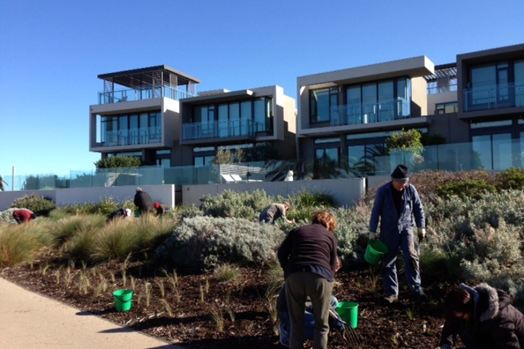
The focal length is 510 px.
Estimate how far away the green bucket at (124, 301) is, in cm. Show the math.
Opposite edges: (123, 289), (123, 311)
Physical span ≈ 30.9 cm
Span in pixels = 311 − 289 = 22 px
Depth = focal length × physical span ÷ span in pixels = 510 × 30.9 ÷ 22 = 716.3 cm
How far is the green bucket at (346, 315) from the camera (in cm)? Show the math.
Opposite edges: (352, 301), (352, 328)
Physical span ≈ 28.7 cm
Span in pixels = 328 − 301 = 27 px
Depth = focal length × physical span ÷ span in pixels = 510 × 28.7 ÷ 27 = 542.1 cm
